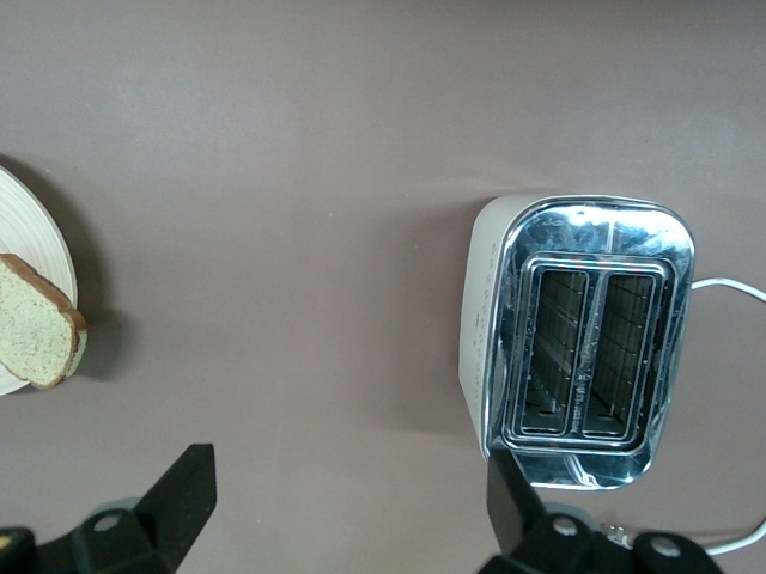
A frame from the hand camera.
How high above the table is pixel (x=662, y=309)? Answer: 18.0 centimetres.
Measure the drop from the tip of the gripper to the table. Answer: 38.7 centimetres.
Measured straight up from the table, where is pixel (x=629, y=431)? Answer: 17.9 centimetres.
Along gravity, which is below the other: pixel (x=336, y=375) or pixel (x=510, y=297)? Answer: Pixel (x=336, y=375).
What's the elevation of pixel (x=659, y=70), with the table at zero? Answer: 0.0 centimetres.
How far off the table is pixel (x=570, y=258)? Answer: 18.3 centimetres.
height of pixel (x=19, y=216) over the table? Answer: 2.5 centimetres.
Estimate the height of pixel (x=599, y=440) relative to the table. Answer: 18.1 centimetres.
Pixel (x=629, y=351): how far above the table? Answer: 16.3 centimetres.
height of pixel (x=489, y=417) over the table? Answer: 17.6 centimetres.
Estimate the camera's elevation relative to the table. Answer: 53.5 centimetres.
